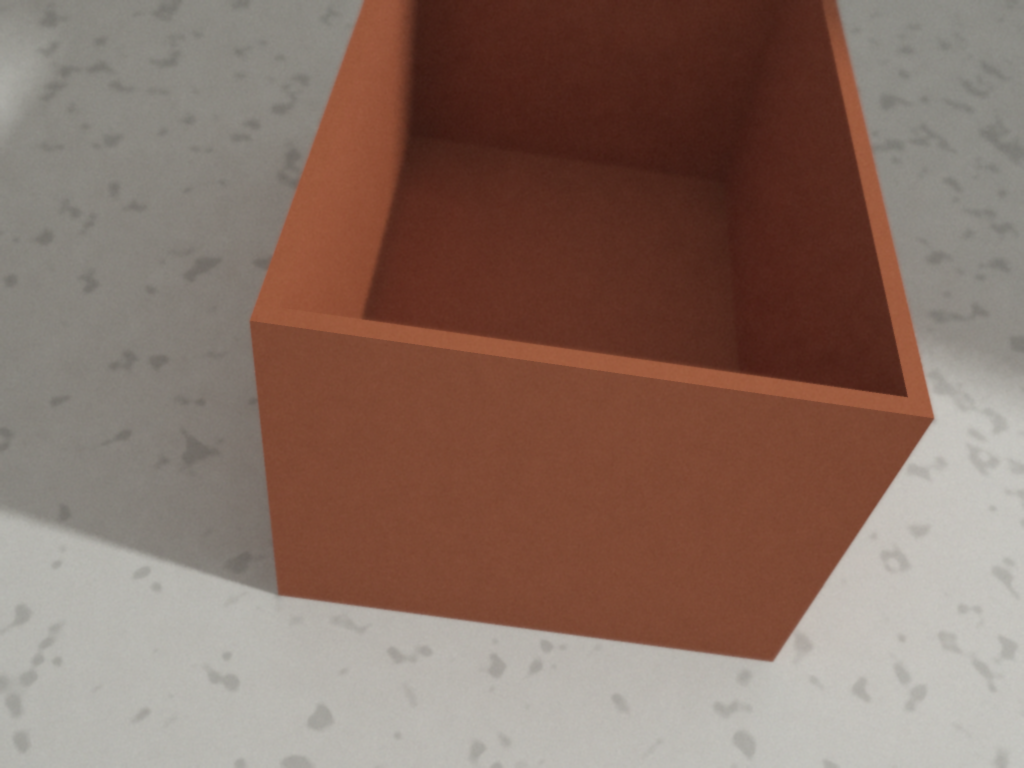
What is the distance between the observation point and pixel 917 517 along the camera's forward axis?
0.248m

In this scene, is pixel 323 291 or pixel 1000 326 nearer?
pixel 323 291

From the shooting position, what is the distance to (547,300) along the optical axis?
10.93 inches

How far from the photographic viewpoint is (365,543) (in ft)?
0.650

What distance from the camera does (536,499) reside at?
18.3 cm

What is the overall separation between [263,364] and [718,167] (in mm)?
195

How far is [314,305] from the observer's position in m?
0.189

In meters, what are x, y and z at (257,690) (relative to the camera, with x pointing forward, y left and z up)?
(0.202, 0.049, -0.059)

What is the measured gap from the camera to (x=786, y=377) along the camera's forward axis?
22.6 centimetres

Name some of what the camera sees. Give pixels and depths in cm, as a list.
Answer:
- bin (596,242): 29.5 cm

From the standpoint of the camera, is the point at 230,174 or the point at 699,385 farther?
the point at 230,174

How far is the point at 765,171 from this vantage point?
0.270 meters

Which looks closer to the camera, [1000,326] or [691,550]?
[691,550]

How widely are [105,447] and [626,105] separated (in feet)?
0.559

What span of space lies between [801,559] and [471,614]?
0.221 feet

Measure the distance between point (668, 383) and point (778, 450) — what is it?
0.93 inches

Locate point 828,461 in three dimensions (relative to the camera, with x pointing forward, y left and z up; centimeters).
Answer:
(16.8, -5.1, -1.2)

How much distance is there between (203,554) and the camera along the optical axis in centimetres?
22.0
